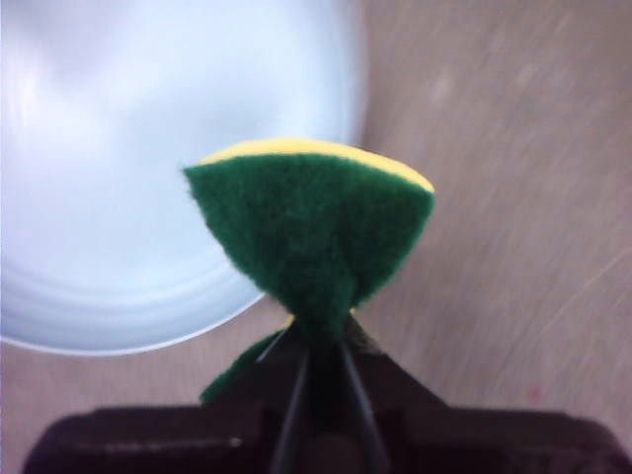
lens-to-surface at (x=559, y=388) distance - 32.8 centimeters
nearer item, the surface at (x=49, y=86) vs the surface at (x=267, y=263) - the surface at (x=267, y=263)
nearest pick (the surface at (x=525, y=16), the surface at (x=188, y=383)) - the surface at (x=188, y=383)
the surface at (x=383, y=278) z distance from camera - 11.8 centimeters
